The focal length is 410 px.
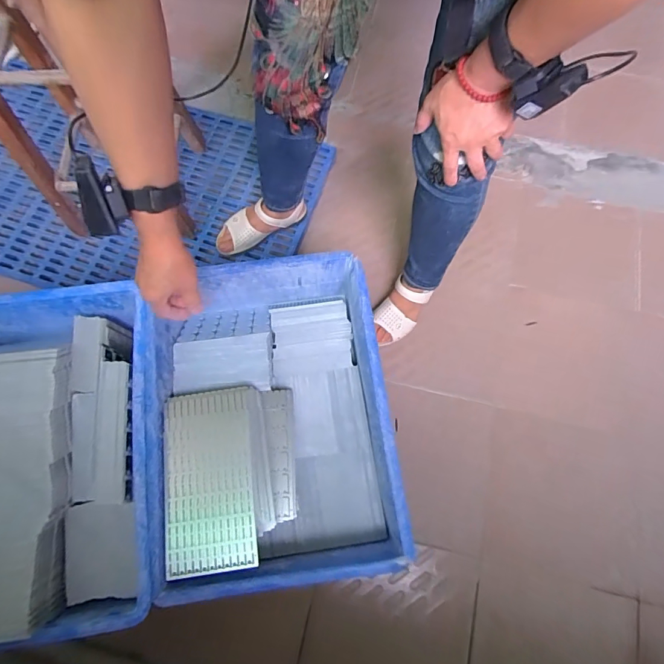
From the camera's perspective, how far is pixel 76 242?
1003mm

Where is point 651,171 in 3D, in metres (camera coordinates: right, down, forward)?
(0.879, -0.443, 1.123)

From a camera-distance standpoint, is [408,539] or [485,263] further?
[485,263]

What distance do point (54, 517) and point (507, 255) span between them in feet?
3.459

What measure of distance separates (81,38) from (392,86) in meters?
1.080

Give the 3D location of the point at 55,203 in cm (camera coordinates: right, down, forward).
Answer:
(-59.7, -27.9, 88.2)

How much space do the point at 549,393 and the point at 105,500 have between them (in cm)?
92.5

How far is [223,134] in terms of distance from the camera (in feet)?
3.564

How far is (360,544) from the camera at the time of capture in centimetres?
61.0

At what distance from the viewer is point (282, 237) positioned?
1005mm

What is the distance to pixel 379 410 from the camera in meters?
0.600

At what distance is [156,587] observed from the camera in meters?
0.536

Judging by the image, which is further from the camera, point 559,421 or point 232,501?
point 559,421

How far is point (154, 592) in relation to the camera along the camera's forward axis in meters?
0.533

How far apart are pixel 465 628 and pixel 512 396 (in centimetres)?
48.1

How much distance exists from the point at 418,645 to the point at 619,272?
0.952m

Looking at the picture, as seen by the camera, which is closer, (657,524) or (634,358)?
(657,524)

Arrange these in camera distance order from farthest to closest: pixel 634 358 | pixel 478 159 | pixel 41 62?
pixel 634 358
pixel 41 62
pixel 478 159

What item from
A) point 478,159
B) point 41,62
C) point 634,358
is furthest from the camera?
point 634,358

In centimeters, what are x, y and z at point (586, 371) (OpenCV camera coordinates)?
(60.6, 9.4, 97.2)

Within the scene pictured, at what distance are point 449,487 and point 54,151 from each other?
134.1 centimetres

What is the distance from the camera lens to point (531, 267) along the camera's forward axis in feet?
3.367

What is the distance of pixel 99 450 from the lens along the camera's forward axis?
55.5 cm
